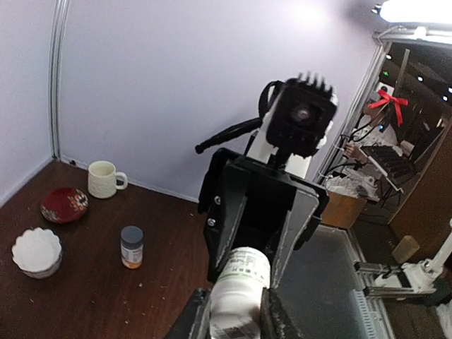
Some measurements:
Input: How far back from the lens is the white bottle near [236, 296]?
A. 17.1 cm
B. 31.3 cm
C. 9.3 cm
Output: C
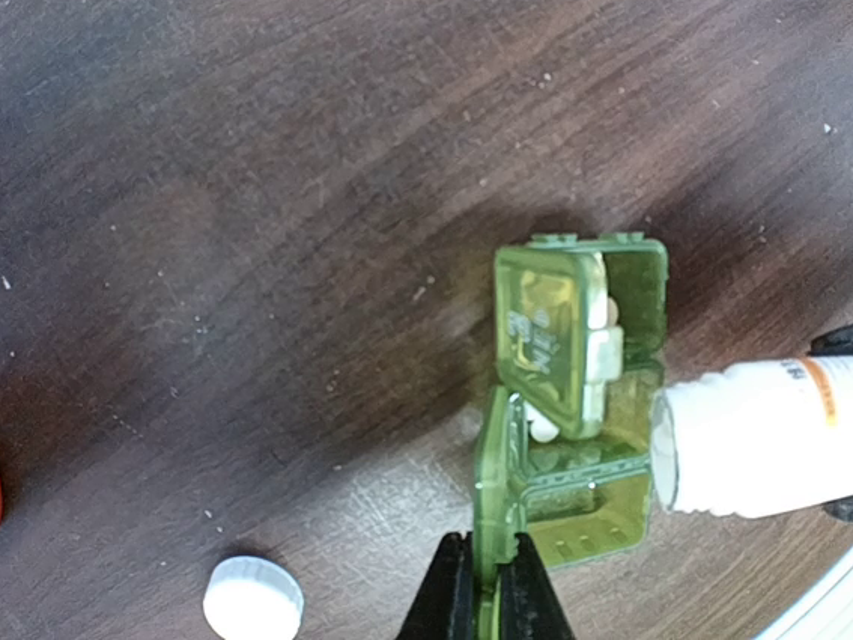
Input: How far back from the lens is the white bottle near [760, 437]?
A. 5.2 cm
B. 7.9 cm
Output: B
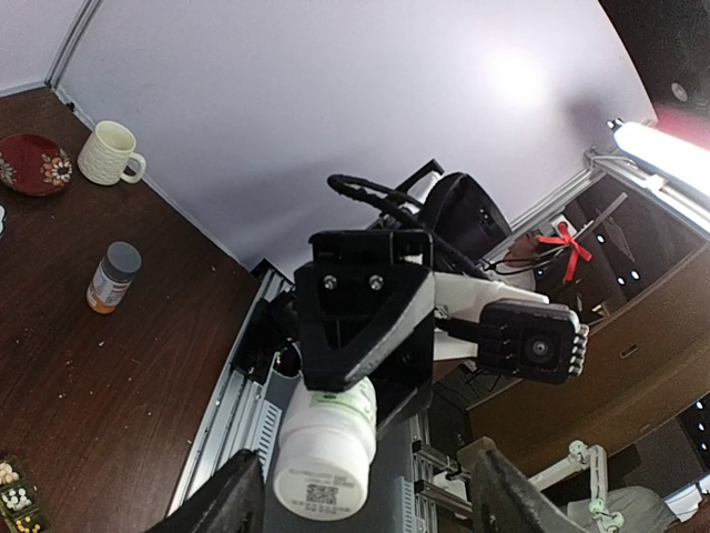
Input: How far back from the lens is the white bottle near [328, 433]?
A. 25.6 cm
B. 15.4 cm
C. 5.6 cm
D. 9.3 cm
Output: D
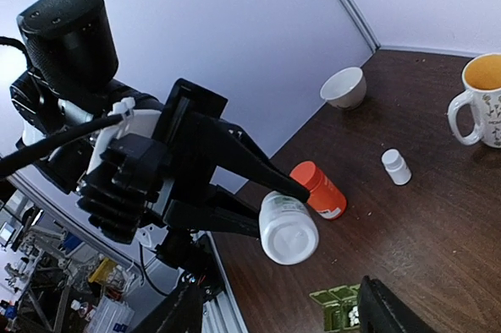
Input: How far back from the lens is the cup near [493, 94]?
A. 28.8 cm
B. 46.7 cm
Output: A
